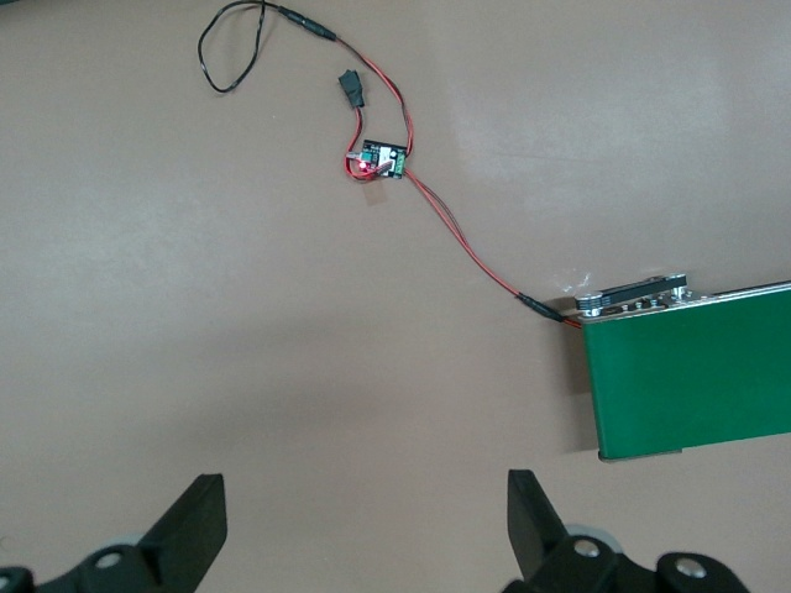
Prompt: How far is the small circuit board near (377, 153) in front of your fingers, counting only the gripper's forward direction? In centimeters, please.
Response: roughly 38.1 cm

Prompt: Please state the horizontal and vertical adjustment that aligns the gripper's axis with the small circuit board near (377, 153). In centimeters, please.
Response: left by 1.4 cm / up by 19.3 cm

